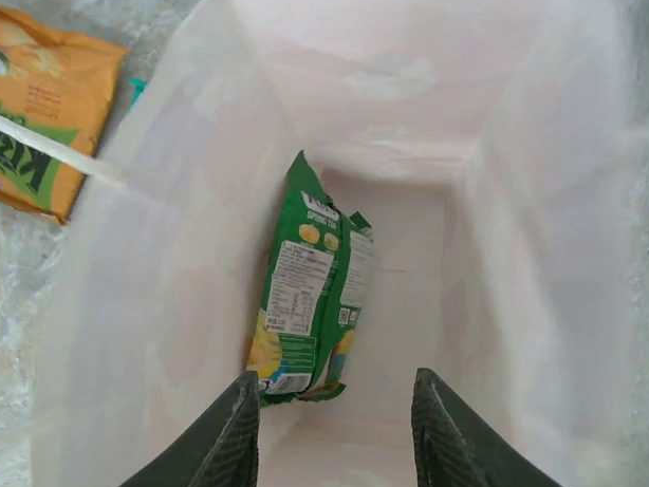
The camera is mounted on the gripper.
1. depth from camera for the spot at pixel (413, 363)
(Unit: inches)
~14.2 in
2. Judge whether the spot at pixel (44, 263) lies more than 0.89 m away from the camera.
no
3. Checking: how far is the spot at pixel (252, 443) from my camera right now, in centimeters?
~8.8 cm
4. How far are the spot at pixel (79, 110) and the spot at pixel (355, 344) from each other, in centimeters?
~32.9 cm
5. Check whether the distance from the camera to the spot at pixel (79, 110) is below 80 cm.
yes
